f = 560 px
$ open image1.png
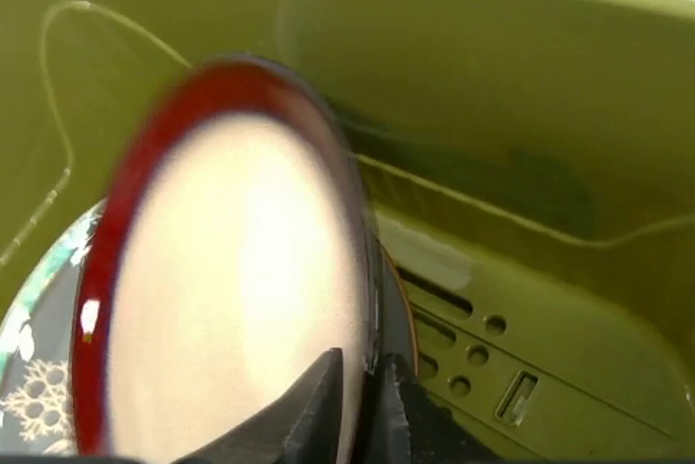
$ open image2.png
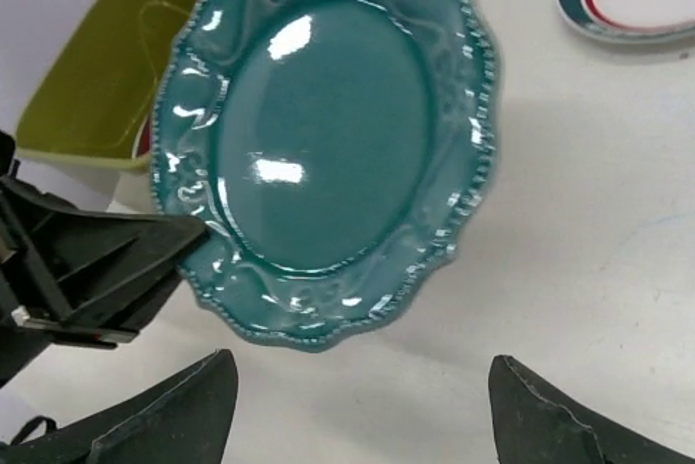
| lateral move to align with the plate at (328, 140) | left: 0.022 m |
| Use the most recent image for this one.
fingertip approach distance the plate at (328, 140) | 0.145 m |
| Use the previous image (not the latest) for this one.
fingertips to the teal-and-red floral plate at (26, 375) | 0.222 m |
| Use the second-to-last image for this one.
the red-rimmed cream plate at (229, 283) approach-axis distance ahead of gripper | 0.051 m |
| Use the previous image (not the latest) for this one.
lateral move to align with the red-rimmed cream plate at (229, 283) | left: 0.050 m |
